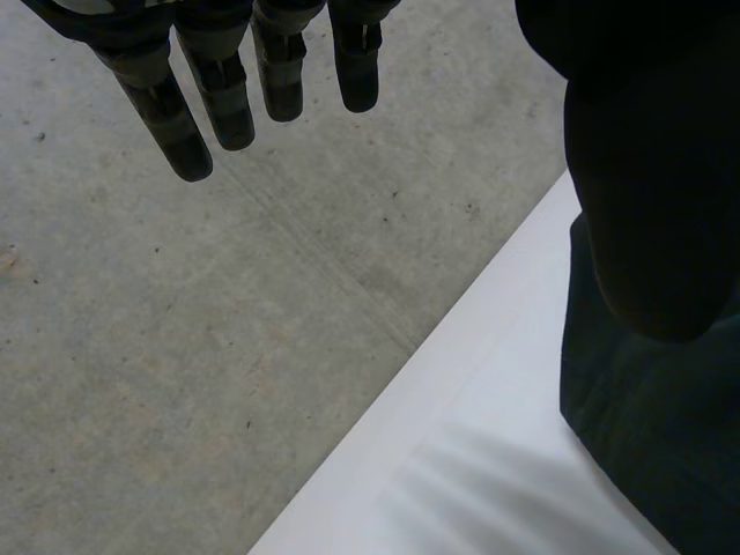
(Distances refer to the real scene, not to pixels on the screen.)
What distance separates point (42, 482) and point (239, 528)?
0.207 m

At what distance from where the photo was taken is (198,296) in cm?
51.8

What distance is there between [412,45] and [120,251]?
1.592 feet

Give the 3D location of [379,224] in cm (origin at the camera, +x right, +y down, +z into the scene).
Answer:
(1.2, -7.6, 61.1)

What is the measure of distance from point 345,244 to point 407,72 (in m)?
0.275

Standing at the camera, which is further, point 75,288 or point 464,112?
point 464,112

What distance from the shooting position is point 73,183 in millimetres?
483

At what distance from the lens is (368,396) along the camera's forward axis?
0.584 m

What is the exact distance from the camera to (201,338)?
0.516 m

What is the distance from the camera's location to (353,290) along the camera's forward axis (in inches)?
23.15

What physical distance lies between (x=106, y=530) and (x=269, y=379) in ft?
0.727

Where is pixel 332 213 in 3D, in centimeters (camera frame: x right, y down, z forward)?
(-5.0, -8.8, 58.9)

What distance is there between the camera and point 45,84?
48.4cm

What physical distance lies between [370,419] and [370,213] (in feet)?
0.868

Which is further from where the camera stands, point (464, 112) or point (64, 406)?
point (464, 112)

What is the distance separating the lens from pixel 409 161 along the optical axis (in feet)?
2.095

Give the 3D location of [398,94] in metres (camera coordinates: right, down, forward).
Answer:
(0.039, -0.266, 0.643)

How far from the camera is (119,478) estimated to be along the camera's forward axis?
1.559 ft

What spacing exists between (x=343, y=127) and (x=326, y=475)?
43.6 cm

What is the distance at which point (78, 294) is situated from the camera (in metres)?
0.477
